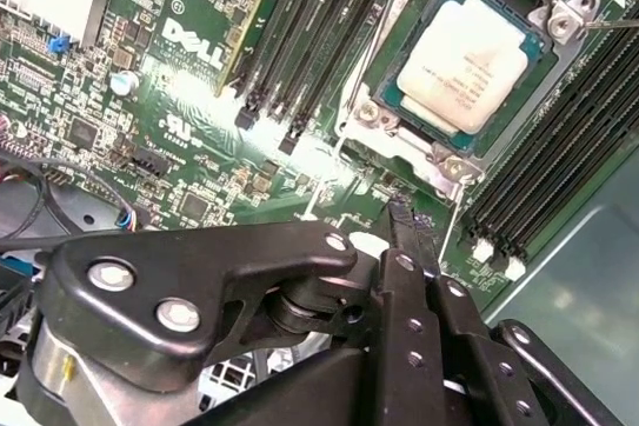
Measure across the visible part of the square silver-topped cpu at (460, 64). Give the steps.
True size ≈ 4.3 cm
Opposite edges: (420, 36), (505, 97)
Size in the image = √((505 − 420)² + (97 − 36)²) = 105 px
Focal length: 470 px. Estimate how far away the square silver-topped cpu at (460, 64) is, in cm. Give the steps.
Depth = focal length × true size / size in the image = 470 × 4.3 / 105 = 19.2 cm
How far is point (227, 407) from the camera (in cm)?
6.5
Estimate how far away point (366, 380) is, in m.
0.080
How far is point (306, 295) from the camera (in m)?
0.109
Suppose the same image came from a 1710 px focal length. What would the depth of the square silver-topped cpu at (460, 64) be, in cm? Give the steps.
Depth = focal length × true size / size in the image = 1710 × 4.3 / 105 = 70.0 cm
